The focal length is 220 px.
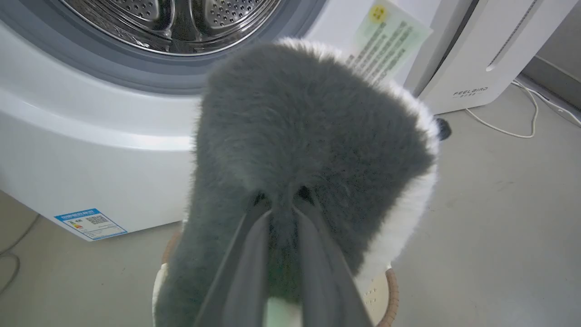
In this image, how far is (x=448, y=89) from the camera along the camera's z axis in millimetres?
659

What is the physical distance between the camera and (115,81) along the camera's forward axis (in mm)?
250

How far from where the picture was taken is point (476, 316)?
391 mm

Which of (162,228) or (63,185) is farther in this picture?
(162,228)

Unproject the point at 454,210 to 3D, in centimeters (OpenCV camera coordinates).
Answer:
(40.9, 13.2, 53.7)

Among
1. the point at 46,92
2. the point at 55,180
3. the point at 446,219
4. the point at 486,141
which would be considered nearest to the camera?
the point at 46,92

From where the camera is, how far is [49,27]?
0.195 metres

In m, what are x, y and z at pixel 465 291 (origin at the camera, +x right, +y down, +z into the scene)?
(0.349, 0.264, 0.419)

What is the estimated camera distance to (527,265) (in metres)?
0.449

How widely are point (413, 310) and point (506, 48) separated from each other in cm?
72.4

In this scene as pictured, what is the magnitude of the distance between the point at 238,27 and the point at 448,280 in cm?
60.1

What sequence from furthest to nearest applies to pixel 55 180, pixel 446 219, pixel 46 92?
pixel 446 219 > pixel 55 180 > pixel 46 92

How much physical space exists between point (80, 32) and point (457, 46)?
0.745m

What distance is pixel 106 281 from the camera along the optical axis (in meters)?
0.417

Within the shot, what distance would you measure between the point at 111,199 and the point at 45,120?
0.164 meters

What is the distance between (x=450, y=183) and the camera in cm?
59.0

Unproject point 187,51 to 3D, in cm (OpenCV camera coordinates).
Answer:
(-15.1, -15.9, 32.9)

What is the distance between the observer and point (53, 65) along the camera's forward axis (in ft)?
0.717

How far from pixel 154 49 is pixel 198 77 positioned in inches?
4.02

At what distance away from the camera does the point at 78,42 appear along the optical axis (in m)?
0.218

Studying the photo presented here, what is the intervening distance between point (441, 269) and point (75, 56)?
674 mm

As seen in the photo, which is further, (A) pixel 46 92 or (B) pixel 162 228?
(B) pixel 162 228

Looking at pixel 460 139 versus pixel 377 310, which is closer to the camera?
pixel 377 310
